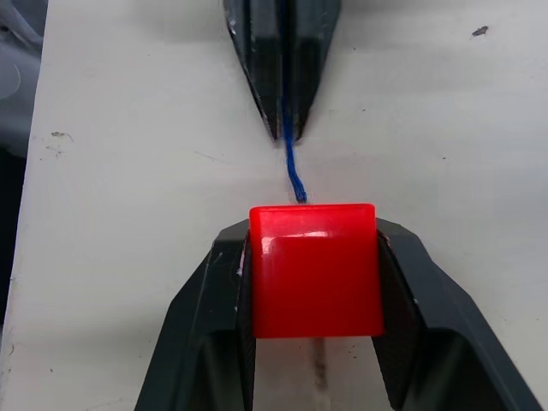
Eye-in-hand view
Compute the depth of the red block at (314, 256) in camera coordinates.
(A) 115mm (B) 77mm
(B)
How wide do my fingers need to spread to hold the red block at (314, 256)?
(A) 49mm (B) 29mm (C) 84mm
(B)
